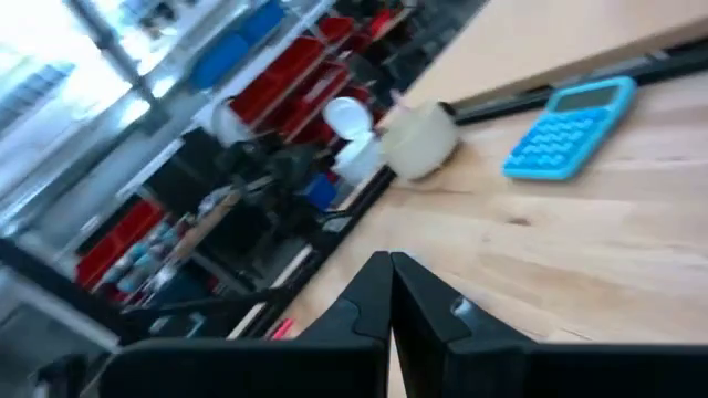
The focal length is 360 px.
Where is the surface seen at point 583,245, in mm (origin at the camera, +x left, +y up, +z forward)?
(-215, -42, 337)

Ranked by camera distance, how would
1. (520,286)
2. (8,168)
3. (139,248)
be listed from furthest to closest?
(8,168) → (139,248) → (520,286)

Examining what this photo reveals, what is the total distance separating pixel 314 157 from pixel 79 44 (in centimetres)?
359.9

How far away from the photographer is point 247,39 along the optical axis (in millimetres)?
3494

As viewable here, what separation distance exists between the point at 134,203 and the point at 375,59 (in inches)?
115.08

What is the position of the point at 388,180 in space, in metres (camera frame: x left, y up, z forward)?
(-0.075, 0.047, 0.825)

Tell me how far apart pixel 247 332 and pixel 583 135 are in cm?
70.4

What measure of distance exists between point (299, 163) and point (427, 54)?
4007mm

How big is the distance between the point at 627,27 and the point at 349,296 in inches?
26.43

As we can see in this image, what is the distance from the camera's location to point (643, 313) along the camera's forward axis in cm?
26.1

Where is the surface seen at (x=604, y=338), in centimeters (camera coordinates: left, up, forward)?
(-18.7, -10.4, 26.8)

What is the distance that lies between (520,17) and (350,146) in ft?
6.372

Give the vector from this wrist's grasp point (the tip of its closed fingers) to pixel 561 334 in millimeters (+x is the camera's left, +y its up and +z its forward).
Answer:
(-159, -91, 184)

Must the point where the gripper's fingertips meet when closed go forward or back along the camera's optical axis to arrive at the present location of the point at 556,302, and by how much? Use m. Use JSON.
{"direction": "forward", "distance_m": 0.208}

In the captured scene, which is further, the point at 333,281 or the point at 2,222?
the point at 2,222

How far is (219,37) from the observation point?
11.291ft

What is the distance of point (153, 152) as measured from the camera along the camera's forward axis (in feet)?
11.341

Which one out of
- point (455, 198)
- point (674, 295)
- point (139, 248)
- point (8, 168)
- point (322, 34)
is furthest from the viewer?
point (322, 34)

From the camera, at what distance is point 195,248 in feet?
8.224

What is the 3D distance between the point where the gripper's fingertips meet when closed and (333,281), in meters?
0.591

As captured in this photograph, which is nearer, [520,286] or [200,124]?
[520,286]

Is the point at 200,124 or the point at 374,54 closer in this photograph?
the point at 200,124

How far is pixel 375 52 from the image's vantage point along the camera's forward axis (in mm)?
4062

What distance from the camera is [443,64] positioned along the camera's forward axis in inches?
47.55

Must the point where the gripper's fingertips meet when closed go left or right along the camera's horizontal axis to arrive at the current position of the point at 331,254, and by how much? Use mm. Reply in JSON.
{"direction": "left", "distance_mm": 64}

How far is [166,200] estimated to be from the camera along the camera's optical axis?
340.2 centimetres

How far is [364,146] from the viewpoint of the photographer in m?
2.562
